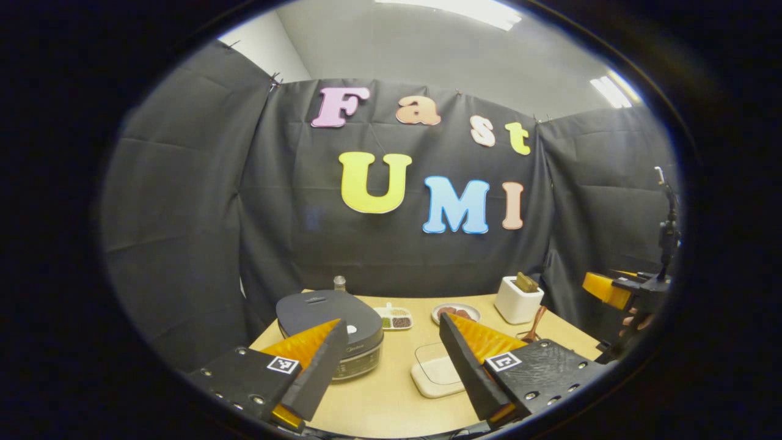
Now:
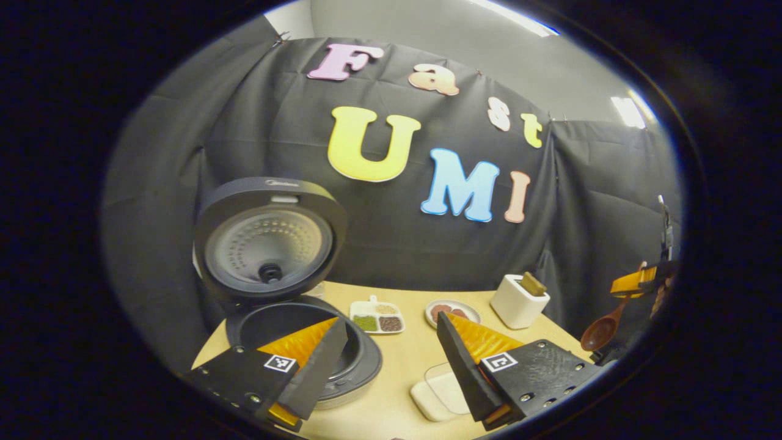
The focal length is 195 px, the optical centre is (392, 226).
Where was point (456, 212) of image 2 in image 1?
[454, 229]
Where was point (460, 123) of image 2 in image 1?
[447, 148]
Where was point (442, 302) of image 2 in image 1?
[448, 304]
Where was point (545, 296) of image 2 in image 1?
[539, 291]
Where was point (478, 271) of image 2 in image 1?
[482, 276]
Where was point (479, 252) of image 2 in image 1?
[482, 260]
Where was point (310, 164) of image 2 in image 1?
[329, 204]
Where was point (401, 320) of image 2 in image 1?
[410, 319]
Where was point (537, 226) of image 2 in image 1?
[538, 228]
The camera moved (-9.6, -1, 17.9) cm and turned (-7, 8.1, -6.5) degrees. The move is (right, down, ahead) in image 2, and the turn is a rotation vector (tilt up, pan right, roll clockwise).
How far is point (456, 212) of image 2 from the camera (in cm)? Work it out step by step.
Same point in image 1: (454, 229)
Lens distortion: small
Without the rotation = (454, 229) rotated by (7, -8.1, 6.5) degrees = (426, 211)
Shift in x = 426 − 456 = -30 px
Pixels from centre = 426 − 392 = 34 px
Depth = (focal length × move right − pixels from centre × move ahead) ÷ shift = (195 × (-9.6) − 34 × 17.9) ÷ (-30) = (-1872 − 608.6) ÷ (-30) = -2480.6 ÷ (-30) = 82.7 cm
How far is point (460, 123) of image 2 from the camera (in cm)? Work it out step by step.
Same point in image 1: (447, 148)
Lens distortion: too large to triangulate
Depth ≈ 73.0 cm
